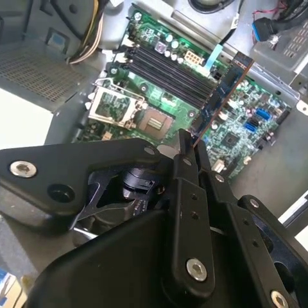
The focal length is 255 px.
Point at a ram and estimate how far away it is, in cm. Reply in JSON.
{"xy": [221, 96], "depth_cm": 14.2}
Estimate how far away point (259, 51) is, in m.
0.299
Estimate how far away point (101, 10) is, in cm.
29.1
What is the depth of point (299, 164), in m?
0.298
